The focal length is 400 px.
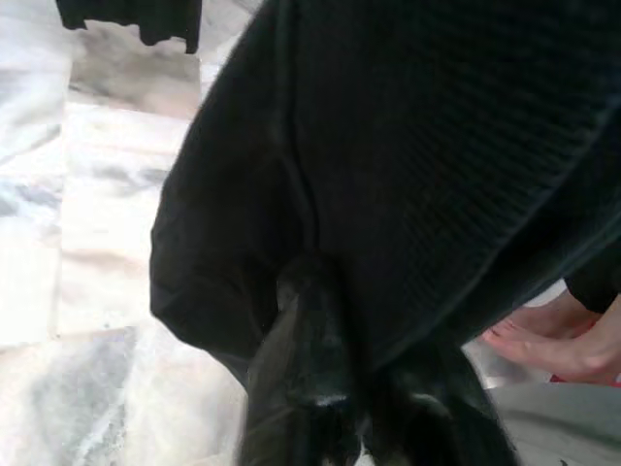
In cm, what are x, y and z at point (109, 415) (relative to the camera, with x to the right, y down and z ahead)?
(-33.9, 29.2, 64.1)

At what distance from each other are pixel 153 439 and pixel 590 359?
2.628 ft

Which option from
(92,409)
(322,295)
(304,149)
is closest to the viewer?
(322,295)

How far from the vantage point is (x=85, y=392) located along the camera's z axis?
64.6 centimetres

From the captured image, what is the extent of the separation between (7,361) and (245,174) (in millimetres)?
748

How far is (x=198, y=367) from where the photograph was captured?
0.707 meters

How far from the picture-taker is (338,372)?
0.057m

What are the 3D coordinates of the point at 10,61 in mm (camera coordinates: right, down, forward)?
(-704, -402, 899)

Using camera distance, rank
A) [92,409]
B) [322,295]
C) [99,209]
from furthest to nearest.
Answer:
[99,209] → [92,409] → [322,295]

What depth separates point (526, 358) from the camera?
86.1 centimetres

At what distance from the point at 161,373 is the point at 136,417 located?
0.251 feet

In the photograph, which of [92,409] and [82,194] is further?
[82,194]

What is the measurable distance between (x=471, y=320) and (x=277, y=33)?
0.067m

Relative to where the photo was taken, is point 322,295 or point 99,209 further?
point 99,209

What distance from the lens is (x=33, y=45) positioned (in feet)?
3.070

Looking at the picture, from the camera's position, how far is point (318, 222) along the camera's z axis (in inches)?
3.79

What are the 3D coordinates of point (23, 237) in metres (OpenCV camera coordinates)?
(-0.546, 0.002, 0.729)

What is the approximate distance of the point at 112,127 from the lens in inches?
34.42

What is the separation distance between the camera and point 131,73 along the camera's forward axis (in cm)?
95.7

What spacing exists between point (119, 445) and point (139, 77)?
804mm

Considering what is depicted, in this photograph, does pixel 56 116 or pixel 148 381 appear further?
pixel 56 116

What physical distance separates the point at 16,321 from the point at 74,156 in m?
0.351

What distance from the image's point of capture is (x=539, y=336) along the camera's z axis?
859 mm
